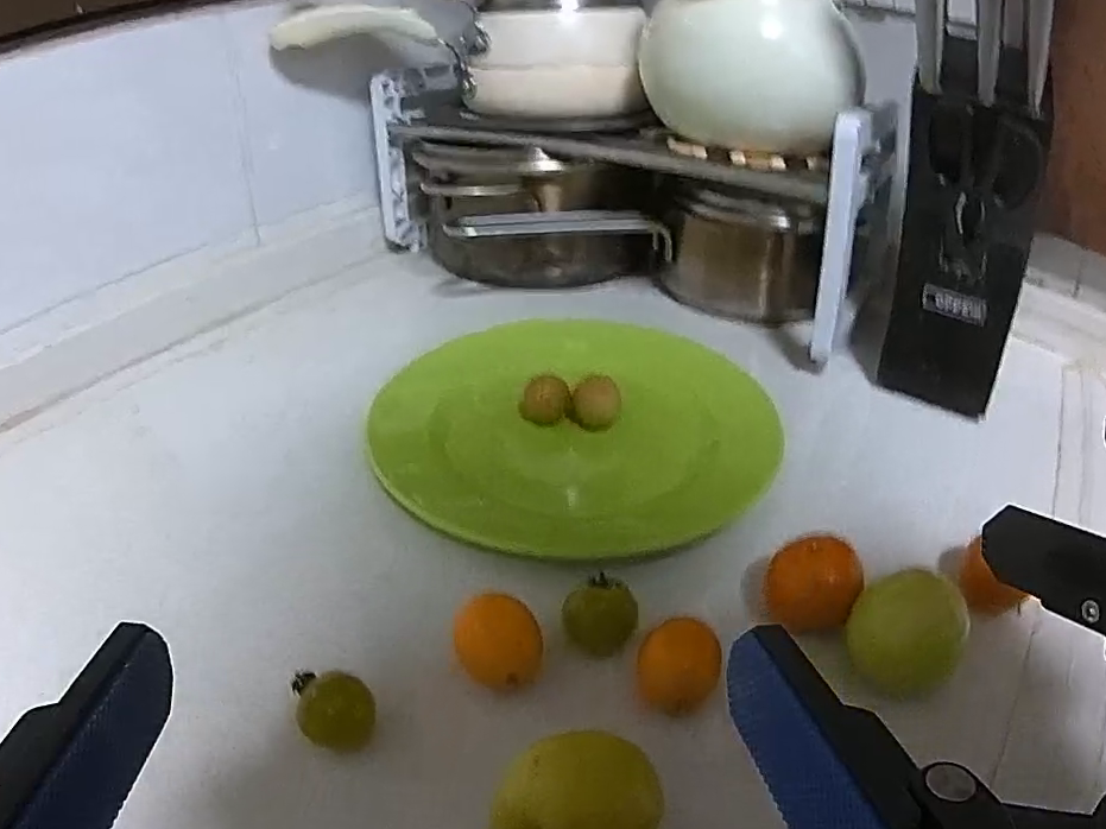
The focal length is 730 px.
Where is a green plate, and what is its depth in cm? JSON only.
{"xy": [649, 491], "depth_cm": 34.4}
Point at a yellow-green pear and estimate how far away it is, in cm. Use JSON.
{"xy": [574, 805], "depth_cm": 17.4}
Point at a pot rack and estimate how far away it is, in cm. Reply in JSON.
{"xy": [743, 175], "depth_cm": 39.9}
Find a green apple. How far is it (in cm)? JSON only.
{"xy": [907, 633], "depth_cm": 21.3}
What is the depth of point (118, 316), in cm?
49.3
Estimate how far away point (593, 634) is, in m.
0.261
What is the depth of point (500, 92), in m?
0.510
